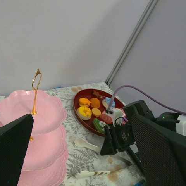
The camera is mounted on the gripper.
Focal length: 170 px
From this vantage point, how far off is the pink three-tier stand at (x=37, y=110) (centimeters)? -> ~40 centimeters.
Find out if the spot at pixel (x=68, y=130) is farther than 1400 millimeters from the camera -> No.
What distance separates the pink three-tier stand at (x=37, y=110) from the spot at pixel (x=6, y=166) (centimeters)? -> ~32 centimeters.
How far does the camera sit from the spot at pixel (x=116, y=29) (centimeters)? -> ~81 centimeters.
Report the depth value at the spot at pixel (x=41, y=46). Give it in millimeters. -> ~619 millimeters.
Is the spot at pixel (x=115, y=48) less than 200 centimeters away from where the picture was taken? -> Yes.
